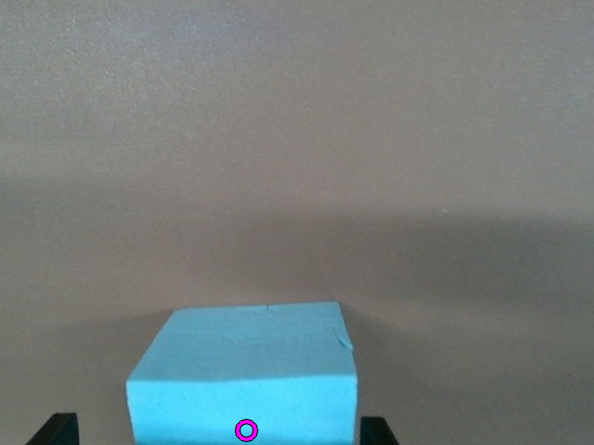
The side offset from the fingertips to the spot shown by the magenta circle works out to 0.8cm to the right.
